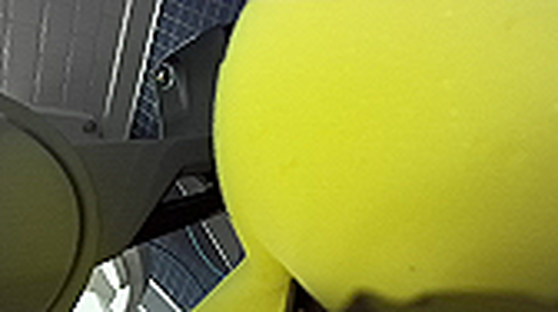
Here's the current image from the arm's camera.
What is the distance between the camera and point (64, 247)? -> ~5.2 inches
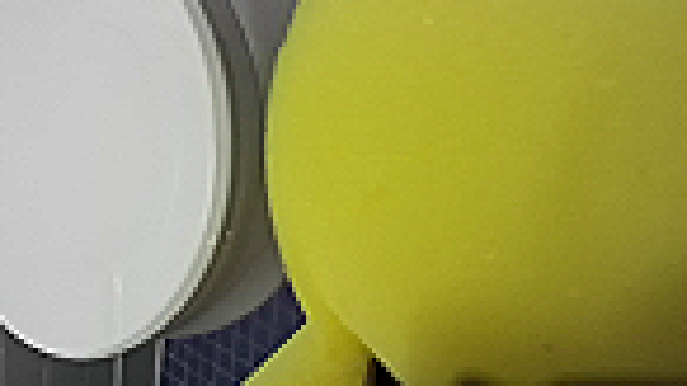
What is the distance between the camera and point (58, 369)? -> ~35.1 inches
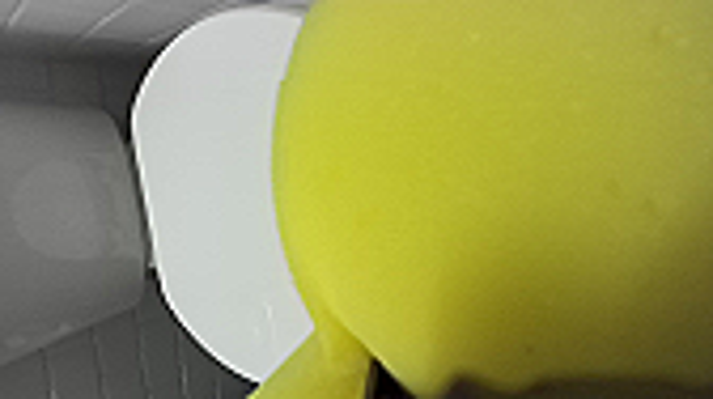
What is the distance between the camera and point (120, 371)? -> ~30.8 inches
